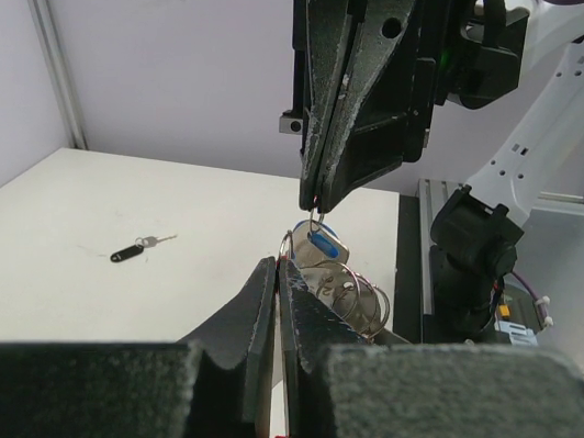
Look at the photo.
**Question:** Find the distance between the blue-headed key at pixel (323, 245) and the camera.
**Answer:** I'd say 0.164 m.

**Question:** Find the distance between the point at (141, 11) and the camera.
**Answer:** I'd say 0.754 m.

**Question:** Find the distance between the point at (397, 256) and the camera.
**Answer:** I'd say 0.634 m.

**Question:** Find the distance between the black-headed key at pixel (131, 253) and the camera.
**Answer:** I'd say 0.615 m.

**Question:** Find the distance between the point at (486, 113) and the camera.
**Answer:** I'd say 0.722 m.

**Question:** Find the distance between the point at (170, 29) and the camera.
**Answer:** I'd say 0.760 m.

